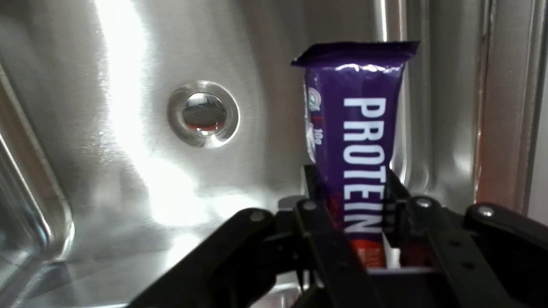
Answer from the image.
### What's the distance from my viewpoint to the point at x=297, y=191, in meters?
About 0.374 meters.

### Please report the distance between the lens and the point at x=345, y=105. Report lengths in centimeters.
About 13.2 centimeters.

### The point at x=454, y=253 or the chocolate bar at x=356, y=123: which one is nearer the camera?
The point at x=454, y=253.

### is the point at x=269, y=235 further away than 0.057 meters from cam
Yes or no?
Yes.

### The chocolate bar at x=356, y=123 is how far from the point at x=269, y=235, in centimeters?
About 5.1 centimeters.

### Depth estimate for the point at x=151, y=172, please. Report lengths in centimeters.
About 37.8 centimeters.

